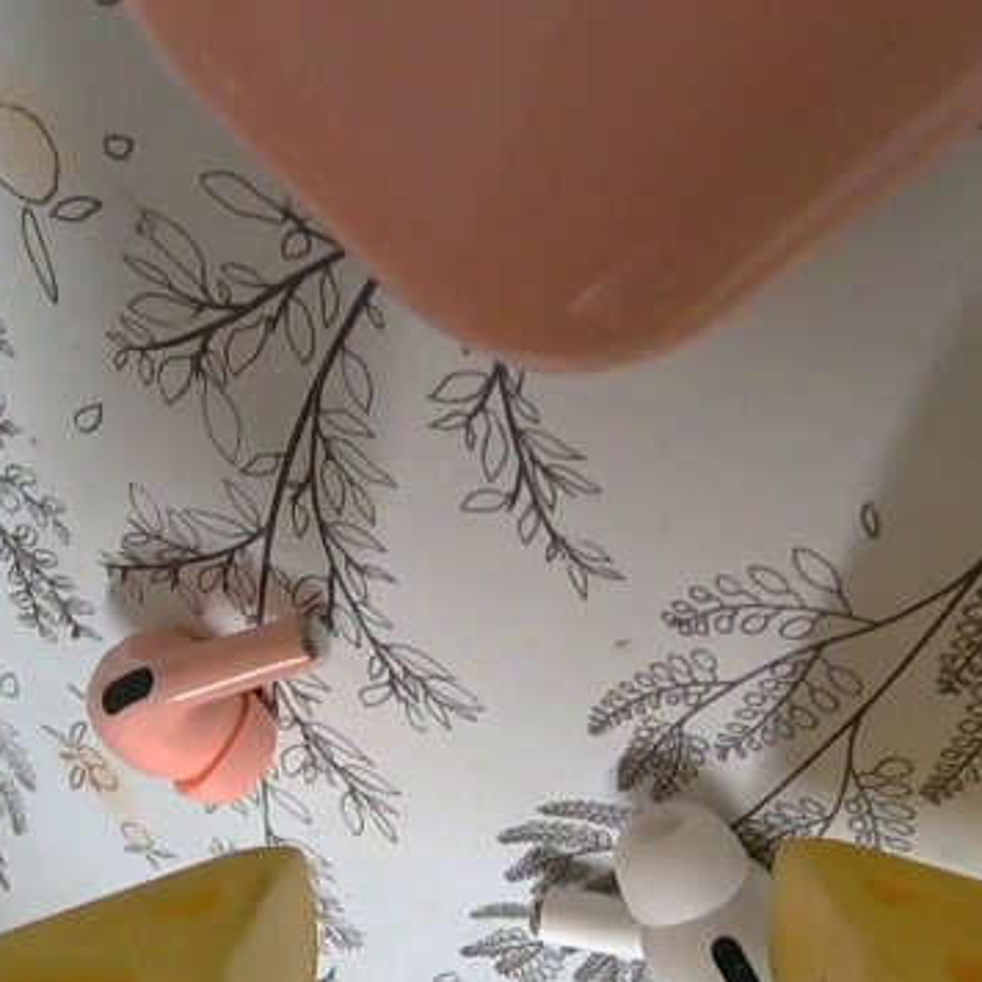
> Is the pink earbud located at x=191, y=699 at a distance of less than 0.07 m from the tips of the gripper fingers? Answer yes or no.
Yes
> Looking at the image, how far left or right of the fingertips is the white earbud located at x=688, y=906? [metres]
0.014 to the right
> Is the closed coral-pink case located at x=660, y=42 at a distance of less than 0.1 m from the tips of the gripper fingers? Answer yes or no.
Yes
> How far away along the pointing direction is the white earbud located at x=688, y=906 from the gripper fingertips? [metres] Number only.
0.007
